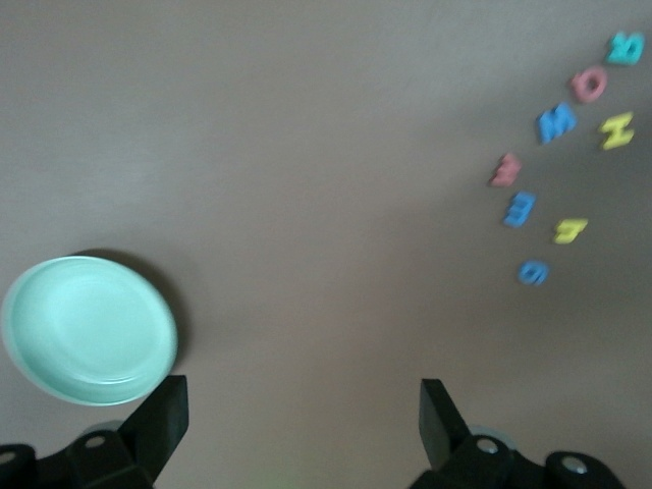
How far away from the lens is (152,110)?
43.3 cm

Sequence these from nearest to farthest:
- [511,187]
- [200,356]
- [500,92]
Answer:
1. [500,92]
2. [511,187]
3. [200,356]

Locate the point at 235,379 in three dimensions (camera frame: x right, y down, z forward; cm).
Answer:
(-12.4, 17.3, 52.3)

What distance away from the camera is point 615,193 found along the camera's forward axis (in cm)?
48.4

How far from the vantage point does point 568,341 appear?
534 mm

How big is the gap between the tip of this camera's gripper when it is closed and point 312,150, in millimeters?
337

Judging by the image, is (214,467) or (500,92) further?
(214,467)

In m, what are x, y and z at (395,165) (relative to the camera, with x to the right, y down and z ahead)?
(0.078, -0.097, 0.462)

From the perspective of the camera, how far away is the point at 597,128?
0.462 meters

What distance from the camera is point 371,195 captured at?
46.9 cm

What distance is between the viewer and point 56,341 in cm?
49.2

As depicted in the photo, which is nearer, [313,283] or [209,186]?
[209,186]

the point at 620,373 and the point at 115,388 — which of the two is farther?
the point at 620,373

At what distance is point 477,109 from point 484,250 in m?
0.169

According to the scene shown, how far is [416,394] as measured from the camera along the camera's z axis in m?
0.543

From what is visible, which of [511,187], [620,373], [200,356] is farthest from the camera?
[620,373]

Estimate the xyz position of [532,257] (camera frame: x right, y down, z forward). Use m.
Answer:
(0.259, 0.011, 0.500)

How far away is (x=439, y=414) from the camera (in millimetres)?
123

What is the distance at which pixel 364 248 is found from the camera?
0.485 metres

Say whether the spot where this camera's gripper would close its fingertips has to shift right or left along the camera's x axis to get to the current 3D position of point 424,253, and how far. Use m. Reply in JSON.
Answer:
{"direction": "right", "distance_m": 0.128}

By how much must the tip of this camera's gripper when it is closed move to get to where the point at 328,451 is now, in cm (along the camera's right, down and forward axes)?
(0.9, 22.7, 39.6)

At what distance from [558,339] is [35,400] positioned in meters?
0.707

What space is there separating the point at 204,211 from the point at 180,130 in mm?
93

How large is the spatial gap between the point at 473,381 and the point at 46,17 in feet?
2.170

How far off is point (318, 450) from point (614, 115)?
22.60 inches

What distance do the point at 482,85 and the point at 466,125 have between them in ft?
0.154

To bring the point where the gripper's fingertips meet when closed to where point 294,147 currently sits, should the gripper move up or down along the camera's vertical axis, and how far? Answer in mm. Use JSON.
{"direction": "up", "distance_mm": 178}
